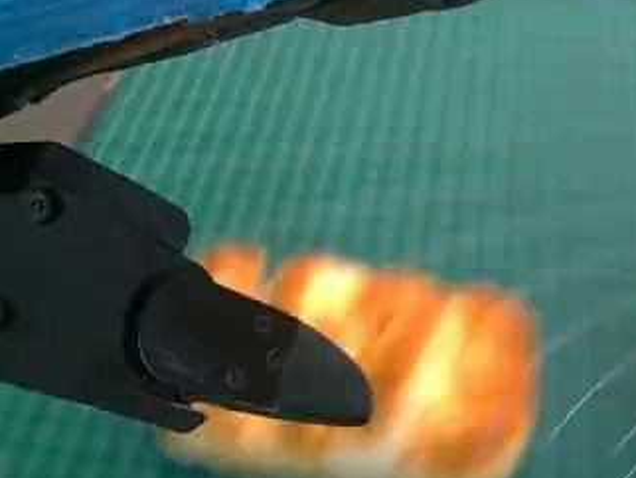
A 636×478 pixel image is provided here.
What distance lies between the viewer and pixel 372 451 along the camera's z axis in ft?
0.664

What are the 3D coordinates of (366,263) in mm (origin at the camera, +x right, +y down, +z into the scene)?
(18, 9, 278)

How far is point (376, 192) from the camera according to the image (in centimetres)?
29.8

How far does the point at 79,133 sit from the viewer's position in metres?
0.339

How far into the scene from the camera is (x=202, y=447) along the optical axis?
22.0 cm

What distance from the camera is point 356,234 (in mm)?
287

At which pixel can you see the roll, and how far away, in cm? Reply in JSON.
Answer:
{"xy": [386, 372], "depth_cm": 20.4}

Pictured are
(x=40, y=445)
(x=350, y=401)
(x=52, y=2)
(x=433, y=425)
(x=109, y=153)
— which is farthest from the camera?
(x=109, y=153)

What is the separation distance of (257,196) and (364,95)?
69 mm

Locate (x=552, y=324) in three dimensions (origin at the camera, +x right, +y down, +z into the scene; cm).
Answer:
(7.7, 2.8, 25.4)

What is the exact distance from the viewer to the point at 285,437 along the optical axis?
20.8cm

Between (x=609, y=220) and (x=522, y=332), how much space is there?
3.34 inches

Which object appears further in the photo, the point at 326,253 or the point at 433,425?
the point at 326,253

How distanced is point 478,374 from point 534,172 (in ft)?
0.383

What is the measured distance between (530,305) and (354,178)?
8.5 cm

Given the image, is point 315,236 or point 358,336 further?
point 315,236

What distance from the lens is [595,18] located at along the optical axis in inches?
13.71

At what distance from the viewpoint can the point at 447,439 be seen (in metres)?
0.200
